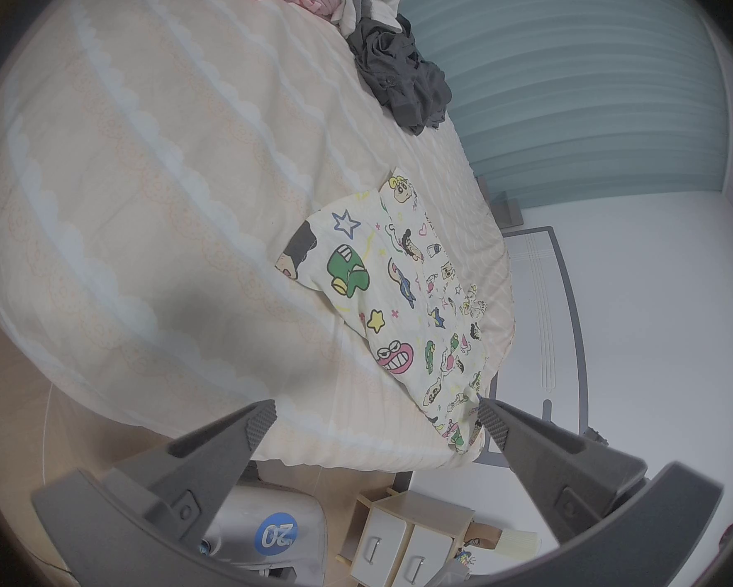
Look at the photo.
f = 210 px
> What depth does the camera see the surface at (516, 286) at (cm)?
111.5 centimeters
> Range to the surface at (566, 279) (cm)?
95.1 centimeters
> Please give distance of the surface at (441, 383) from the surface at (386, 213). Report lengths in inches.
10.6 inches
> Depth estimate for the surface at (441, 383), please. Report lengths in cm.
31.7 centimeters
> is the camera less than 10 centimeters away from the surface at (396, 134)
no
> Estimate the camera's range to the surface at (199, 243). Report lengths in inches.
4.3 inches
